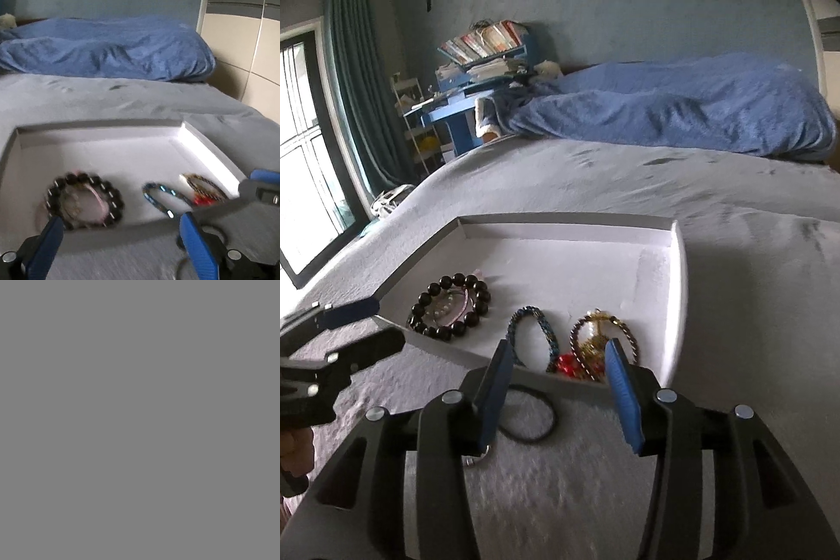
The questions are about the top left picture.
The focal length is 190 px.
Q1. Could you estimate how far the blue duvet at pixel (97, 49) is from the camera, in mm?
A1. 874 millimetres.

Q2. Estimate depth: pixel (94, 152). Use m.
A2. 0.278 metres.

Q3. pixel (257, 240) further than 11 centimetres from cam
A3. Yes.

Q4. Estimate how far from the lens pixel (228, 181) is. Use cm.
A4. 25.8 centimetres.

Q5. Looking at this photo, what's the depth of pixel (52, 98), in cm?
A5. 47.3 centimetres.

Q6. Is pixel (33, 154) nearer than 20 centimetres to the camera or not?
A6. No.

